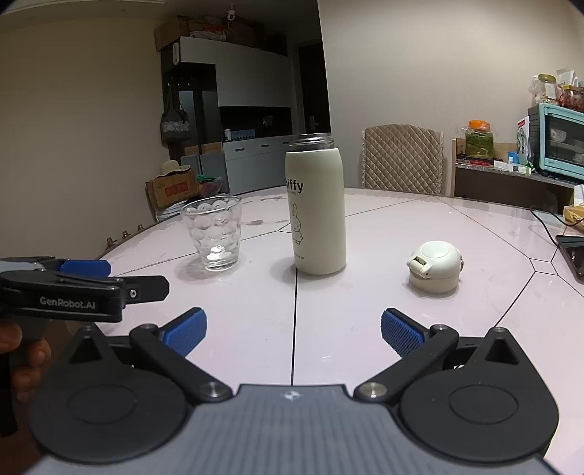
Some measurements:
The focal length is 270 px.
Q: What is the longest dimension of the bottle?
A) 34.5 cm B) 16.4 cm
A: B
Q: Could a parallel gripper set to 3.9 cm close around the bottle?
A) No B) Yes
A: A
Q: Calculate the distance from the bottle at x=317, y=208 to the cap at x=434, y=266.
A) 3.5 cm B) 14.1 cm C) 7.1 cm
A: B
